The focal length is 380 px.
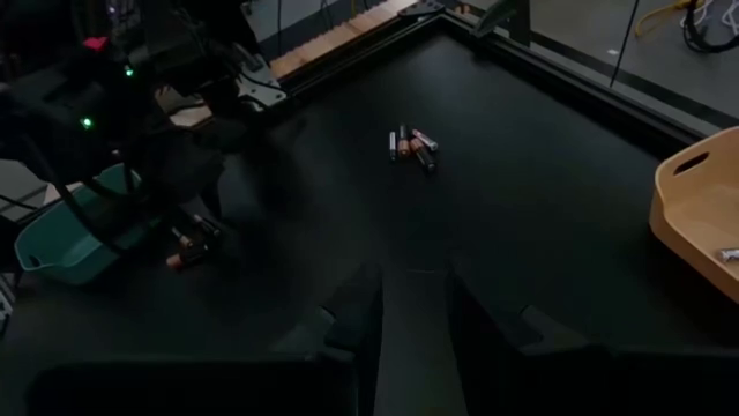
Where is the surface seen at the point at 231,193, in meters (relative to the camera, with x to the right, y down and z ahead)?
(-0.189, -0.021, 0.500)

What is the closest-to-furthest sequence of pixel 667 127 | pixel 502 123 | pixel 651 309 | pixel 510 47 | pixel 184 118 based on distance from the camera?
1. pixel 651 309
2. pixel 667 127
3. pixel 502 123
4. pixel 510 47
5. pixel 184 118

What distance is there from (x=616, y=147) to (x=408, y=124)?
0.765ft

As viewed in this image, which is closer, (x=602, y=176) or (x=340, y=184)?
(x=602, y=176)

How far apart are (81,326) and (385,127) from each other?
17.04 inches

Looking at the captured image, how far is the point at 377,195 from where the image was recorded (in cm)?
42.6

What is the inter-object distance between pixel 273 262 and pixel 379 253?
119mm

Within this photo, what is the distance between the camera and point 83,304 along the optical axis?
17.71 inches

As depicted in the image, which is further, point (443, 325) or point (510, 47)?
point (510, 47)

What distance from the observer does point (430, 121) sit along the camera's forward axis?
0.478 metres

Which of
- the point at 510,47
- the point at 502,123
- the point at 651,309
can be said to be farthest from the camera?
the point at 510,47

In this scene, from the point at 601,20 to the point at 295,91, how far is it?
6.560ft

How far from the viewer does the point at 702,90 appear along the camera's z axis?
1.462m

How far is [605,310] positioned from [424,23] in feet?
1.659

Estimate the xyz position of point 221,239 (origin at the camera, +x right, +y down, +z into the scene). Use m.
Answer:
(-0.183, 0.036, 0.452)

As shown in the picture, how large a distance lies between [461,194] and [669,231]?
176 mm

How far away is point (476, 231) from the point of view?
1.184 ft

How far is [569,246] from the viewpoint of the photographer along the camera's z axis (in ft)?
1.070

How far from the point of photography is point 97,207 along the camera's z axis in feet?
1.208

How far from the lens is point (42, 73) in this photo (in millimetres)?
284

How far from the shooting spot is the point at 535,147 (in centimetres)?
40.5

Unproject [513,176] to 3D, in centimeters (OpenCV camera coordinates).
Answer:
(14.5, -3.5, 38.9)

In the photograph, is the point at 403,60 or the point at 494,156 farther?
the point at 403,60
